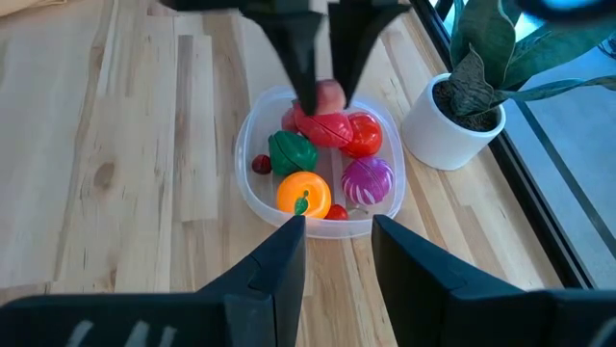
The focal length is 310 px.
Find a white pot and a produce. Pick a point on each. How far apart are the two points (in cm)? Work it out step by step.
White pot: pixel (441, 144), depth ≈ 36.6 cm
Produce: pixel (369, 173), depth ≈ 31.8 cm
Difference across the image ≈ 10.0 cm
Depth difference = 36.6 - 31.8 = 4.8 cm
Distance = √(difference across the image² + depth difference²) = √(10.0² + 4.8²) = 11.1 cm
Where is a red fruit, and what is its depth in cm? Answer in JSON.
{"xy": [262, 163], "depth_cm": 33.4}
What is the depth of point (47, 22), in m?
0.402
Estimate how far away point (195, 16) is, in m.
0.459
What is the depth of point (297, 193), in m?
0.286
